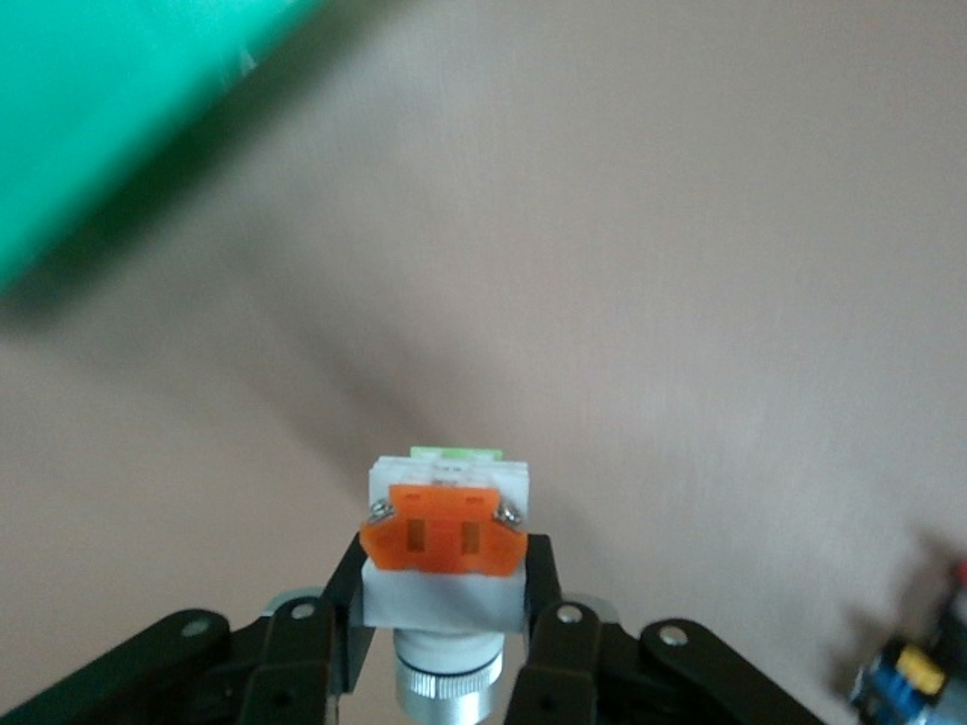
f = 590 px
### The yellow-orange-capped pushbutton at x=441, y=529: how wide?
approximately 18 millimetres

### The yellow-orange-capped pushbutton at x=441, y=529 length?
approximately 35 millimetres

### Could you estimate how far the yellow-orange-capped pushbutton at x=441, y=529 is from the camera?
approximately 123 millimetres

